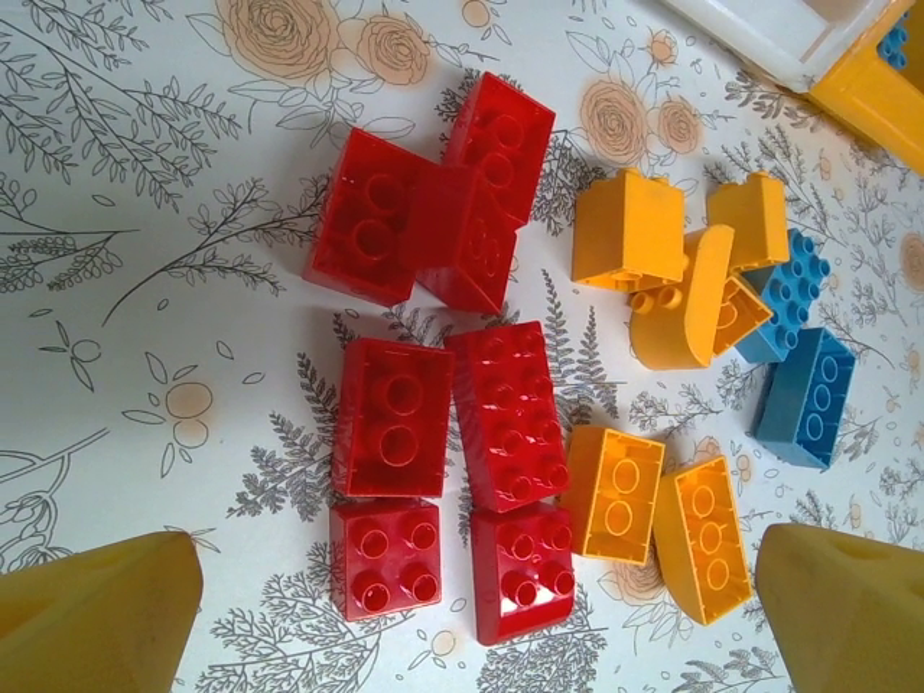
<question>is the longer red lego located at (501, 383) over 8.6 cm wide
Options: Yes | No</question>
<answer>No</answer>
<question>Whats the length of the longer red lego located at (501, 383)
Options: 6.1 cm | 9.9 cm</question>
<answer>6.1 cm</answer>
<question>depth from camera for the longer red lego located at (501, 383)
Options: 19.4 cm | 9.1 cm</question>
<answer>19.4 cm</answer>
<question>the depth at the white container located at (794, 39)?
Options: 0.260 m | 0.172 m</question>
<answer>0.260 m</answer>
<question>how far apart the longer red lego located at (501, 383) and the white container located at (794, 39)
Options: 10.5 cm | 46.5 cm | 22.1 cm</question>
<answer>22.1 cm</answer>
